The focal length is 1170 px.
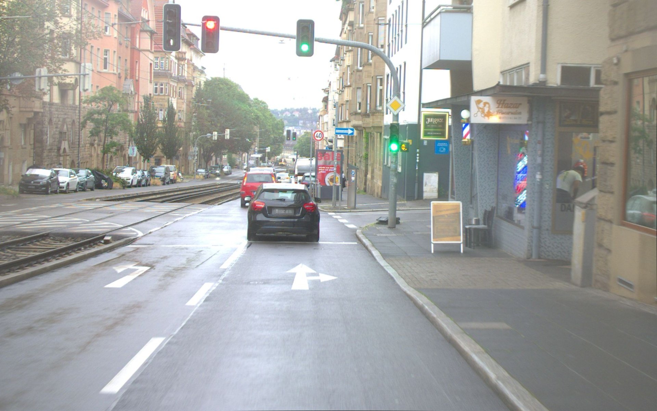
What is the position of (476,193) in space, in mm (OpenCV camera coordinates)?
(3836, -198, 29949)

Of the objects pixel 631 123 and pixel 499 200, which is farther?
pixel 499 200

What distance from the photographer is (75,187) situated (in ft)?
227

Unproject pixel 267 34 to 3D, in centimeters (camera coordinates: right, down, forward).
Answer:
(-168, -468, 3323)

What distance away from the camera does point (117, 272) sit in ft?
64.5

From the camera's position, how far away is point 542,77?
21.7m

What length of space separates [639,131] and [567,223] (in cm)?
674

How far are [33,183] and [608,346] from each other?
187ft

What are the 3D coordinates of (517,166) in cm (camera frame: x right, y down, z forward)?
(420, -77, 2577)

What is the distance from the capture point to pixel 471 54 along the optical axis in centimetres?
2574

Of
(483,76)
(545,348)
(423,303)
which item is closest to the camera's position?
(545,348)

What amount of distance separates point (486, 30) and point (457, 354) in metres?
15.9

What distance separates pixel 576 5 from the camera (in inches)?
847

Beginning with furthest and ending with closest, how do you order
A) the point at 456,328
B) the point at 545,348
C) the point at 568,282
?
the point at 568,282, the point at 456,328, the point at 545,348

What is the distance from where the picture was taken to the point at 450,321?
12474mm

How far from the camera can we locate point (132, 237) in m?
29.5

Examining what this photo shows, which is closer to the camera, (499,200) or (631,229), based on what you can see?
(631,229)

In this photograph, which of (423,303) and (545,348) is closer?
(545,348)

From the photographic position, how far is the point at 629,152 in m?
15.3

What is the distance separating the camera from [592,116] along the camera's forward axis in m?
21.7

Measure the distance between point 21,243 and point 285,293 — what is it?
1151 cm

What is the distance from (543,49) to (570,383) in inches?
544

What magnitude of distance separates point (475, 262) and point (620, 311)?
8298mm
